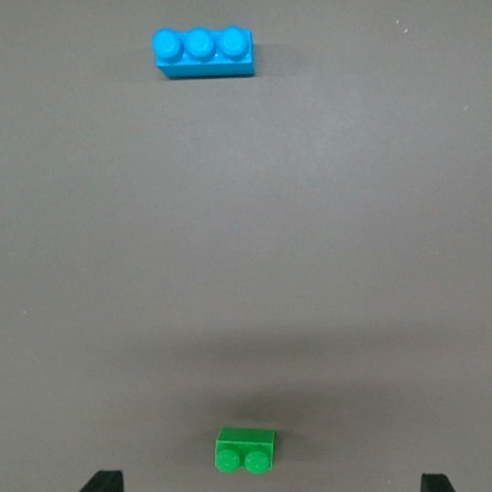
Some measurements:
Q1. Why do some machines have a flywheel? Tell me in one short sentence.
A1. A flywheel stores spinning energy so the machine runs more smoothly.

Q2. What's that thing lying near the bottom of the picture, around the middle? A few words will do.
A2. A green toy building brick

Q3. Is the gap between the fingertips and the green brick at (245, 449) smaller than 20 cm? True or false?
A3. False.

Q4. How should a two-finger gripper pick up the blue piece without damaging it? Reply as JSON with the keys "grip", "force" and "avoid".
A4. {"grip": "close the fingers on two opposite flat sides", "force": "gentle but firm", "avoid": "pinching only the round studs"}

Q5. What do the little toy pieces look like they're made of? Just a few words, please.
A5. Shiny hard plastic

